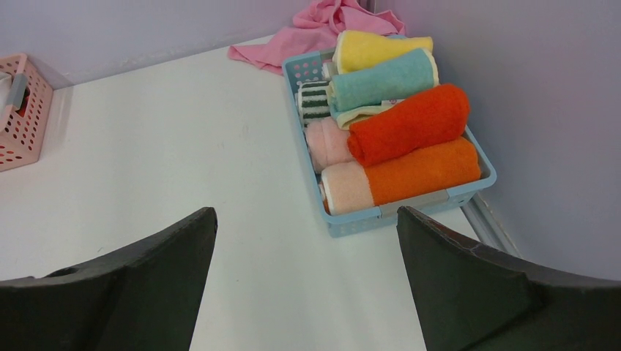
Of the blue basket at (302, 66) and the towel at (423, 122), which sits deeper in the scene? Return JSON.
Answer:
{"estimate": "blue basket"}
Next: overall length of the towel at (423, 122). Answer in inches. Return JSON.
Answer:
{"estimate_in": 5.5}
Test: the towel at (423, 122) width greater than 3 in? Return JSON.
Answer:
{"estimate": false}
